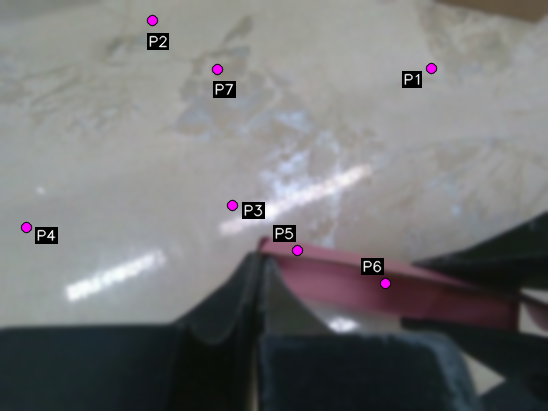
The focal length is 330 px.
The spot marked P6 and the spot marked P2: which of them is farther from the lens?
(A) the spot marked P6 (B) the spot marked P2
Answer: B
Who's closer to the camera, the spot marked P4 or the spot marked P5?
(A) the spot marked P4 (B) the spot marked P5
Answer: B
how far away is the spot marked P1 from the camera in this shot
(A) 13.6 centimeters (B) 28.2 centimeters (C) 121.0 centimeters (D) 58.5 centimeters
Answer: B
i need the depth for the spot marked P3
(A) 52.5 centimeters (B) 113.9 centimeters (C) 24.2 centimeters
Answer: C
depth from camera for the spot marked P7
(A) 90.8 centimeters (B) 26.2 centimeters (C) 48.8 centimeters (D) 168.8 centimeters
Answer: B
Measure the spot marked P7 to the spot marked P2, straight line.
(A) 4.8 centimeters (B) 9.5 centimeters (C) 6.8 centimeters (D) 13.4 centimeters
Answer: C
